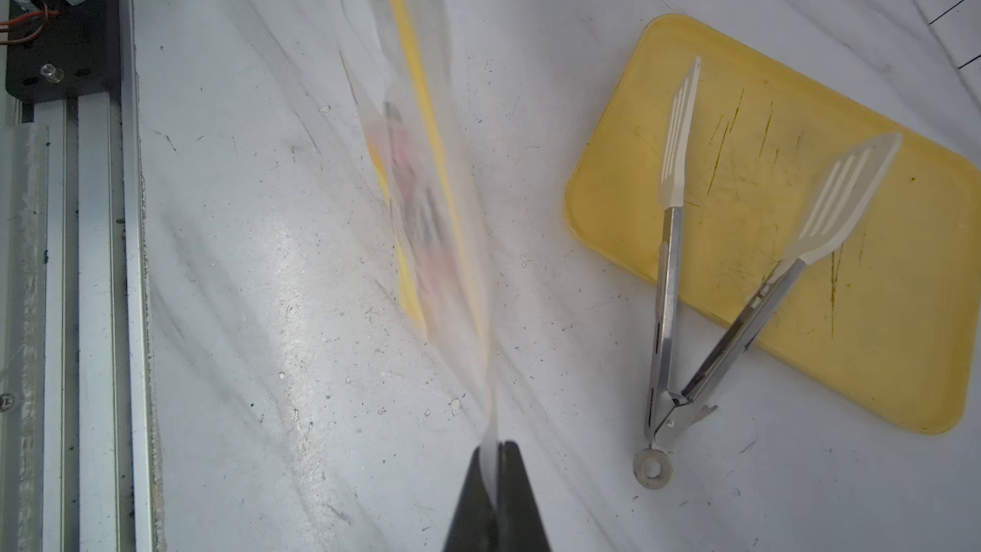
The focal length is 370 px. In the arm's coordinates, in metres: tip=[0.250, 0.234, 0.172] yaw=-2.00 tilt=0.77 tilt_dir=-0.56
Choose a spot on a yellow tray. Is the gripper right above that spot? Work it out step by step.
Yellow tray: at (872, 325)
Spot straight below the gripper: (468, 410)
Error right in the image ≈ 0.304 m
Error up in the image ≈ 0.056 m
Image right, in the arm's axes = (cos(yaw), sin(yaw)) = (cos(-2.00), sin(-2.00)) = (-0.416, -0.909)
Image up, in the arm's axes = (-sin(yaw), cos(yaw)) = (0.909, -0.416)
Move = error right * image right + error up * image up = 0.304 * (-0.416, -0.909) + 0.056 * (0.909, -0.416) = (-0.076, -0.300) m
Target = tip + move = (0.250, 0.234) + (-0.076, -0.300) = (0.174, -0.066) m
Length of the move = sqrt((-0.076)^2 + (-0.300)^2) = 0.309 m
Lined up (within 0.02 m)? 0.309 >= 0.02, so no
